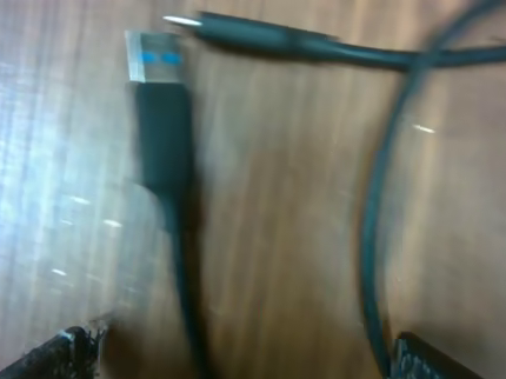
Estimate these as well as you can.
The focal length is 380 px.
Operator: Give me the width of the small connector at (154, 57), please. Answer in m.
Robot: Probably around 0.015 meters.
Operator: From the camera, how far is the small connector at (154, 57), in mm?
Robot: Its depth is about 100 millimeters.
